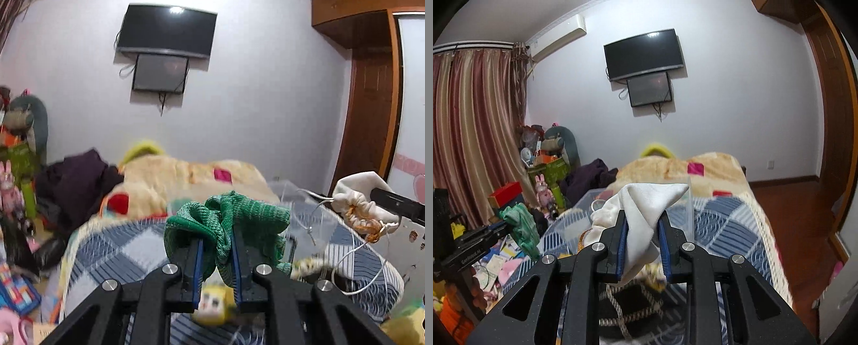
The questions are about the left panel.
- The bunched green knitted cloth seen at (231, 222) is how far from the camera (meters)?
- 0.111 m
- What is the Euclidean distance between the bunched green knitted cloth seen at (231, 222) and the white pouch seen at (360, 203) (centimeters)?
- 15.0 cm
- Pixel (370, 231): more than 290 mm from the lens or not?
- No
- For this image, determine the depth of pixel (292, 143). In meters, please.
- 1.947 m
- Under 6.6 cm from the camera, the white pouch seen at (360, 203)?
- No
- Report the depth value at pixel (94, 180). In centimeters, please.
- 60.4 cm
